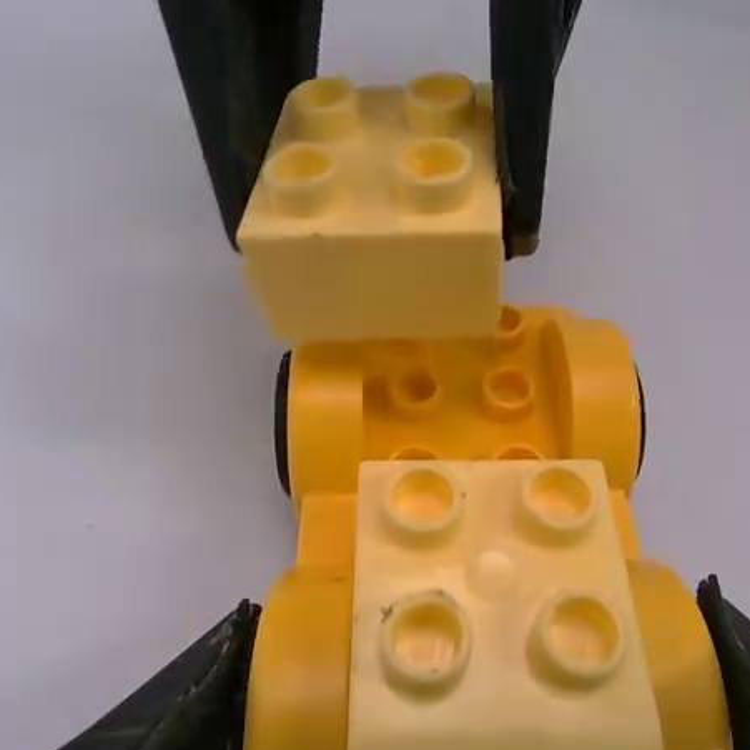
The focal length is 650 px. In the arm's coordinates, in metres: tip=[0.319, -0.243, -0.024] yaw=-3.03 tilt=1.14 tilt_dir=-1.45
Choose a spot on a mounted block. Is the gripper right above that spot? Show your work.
Mounted block: pixel (493, 576)
Where the gripper would land: (459, 640)
Error right in the image ~ 0.004 m
Error up in the image ~ -0.002 m
Image right, in the arm's axes = (cos(yaw), sin(yaw)) = (cos(-3.03), sin(-3.03)) = (-0.994, -0.111)
Image up, in the arm's axes = (-sin(yaw), cos(yaw)) = (0.111, -0.994)
Move = error right * image right + error up * image up = 0.004 * (-0.994, -0.111) + (-0.002) * (0.111, -0.994) = (-0.004, 0.002) m
Goal = tip + move = (0.319, -0.243) + (-0.004, 0.002) = (0.315, -0.241) m
Length of the move = sqrt((-0.004)**2 + 0.002**2) = 0.004 m
Lined up (within 0.02 m)? 0.004 < 0.02, so yes
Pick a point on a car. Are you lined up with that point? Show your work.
Car: pixel (325, 424)
Where the gripper would land: (459, 640)
Error right in the image ~ -0.019 m
Error up in the image ~ 0.025 m
Image right, in the arm's axes = (cos(yaw), sin(yaw)) = (cos(-3.03), sin(-3.03)) = (-0.994, -0.111)
Image up, in the arm's axes = (-sin(yaw), cos(yaw)) = (0.111, -0.994)
Move = error right * image right + error up * image up = -0.019 * (-0.994, -0.111) + 0.025 * (0.111, -0.994) = (0.022, -0.023) m
Goal = tip + move = (0.319, -0.243) + (0.022, -0.023) = (0.341, -0.266) m
Length of the move = sqrt(0.022**2 + (-0.023)**2) = 0.032 m
Lined up (within 0.02 m)? 0.032 >= 0.02, so no
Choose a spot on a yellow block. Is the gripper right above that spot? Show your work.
Yellow block: pixel (378, 291)
Where the gripper would land: (459, 640)
Error right in the image ~ -0.010 m
Error up in the image ~ 0.032 m
Image right, in the arm's axes = (cos(yaw), sin(yaw)) = (cos(-3.03), sin(-3.03)) = (-0.994, -0.111)
Image up, in the arm's axes = (-sin(yaw), cos(yaw)) = (0.111, -0.994)
Move = error right * image right + error up * image up = -0.010 * (-0.994, -0.111) + 0.032 * (0.111, -0.994) = (0.013, -0.031) m
Goal = tip + move = (0.319, -0.243) + (0.013, -0.031) = (0.332, -0.274) m
Length of the move = sqrt(0.013**2 + (-0.031)**2) = 0.034 m
Lined up (within 0.02 m)? 0.034 >= 0.02, so no
